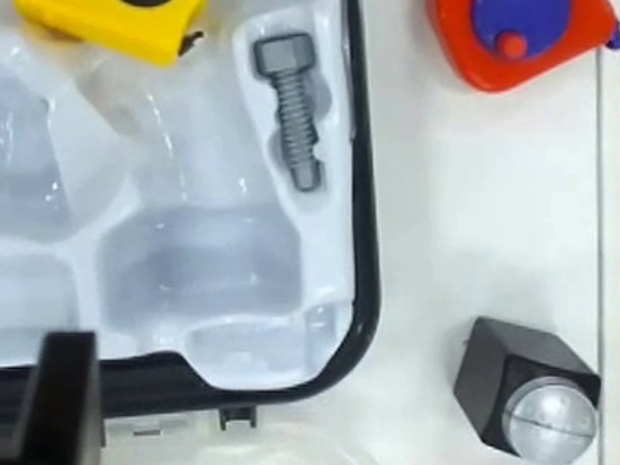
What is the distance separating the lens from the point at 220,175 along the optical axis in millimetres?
428

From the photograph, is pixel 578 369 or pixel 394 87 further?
pixel 394 87

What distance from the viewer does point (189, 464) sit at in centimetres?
44.9

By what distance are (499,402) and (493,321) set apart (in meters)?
0.054

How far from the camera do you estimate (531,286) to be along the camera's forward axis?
470mm

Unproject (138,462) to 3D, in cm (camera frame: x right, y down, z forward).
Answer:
(-6.7, 9.0, 44.3)

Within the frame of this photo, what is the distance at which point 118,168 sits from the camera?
396mm

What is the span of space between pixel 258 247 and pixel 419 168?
73 millimetres

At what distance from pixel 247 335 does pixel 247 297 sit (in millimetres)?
16

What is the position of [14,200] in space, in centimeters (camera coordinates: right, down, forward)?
(-10.9, -1.2, 41.5)

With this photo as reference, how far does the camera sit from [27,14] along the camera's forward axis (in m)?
0.394

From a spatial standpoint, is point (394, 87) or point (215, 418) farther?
point (394, 87)

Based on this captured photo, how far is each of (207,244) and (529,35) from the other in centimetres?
13.9

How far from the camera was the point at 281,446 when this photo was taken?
17.98 inches

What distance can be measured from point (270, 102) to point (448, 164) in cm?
9.6

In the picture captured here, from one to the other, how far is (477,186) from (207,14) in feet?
0.432

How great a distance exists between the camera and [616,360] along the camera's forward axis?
481 mm

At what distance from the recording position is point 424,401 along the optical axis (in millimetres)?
472

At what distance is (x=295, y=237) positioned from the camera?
1.319 feet

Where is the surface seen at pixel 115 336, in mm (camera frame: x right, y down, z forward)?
(-68, 37, 398)
